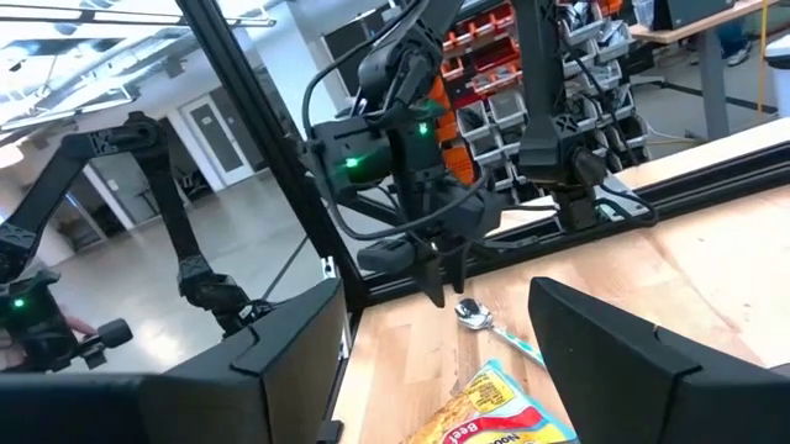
If the camera focused exactly on the packet at (491, 415), would the metal spoon at (475, 316) be blurred because it lies behind the focus or in front of the focus?
[a] behind the focus [b] in front of the focus
Answer: [a] behind the focus
In image coordinates where y increases downward, which object has the smaller y value: the packet at (491, 415) or the metal spoon at (475, 316)?
[a] the packet [b] the metal spoon
Answer: [b] the metal spoon
If the robot collected items in top-down order as shown in the photo, which of the metal spoon at (475, 316) or the packet at (491, 415) would be collected earlier?
[a] the metal spoon [b] the packet
Answer: [a] the metal spoon
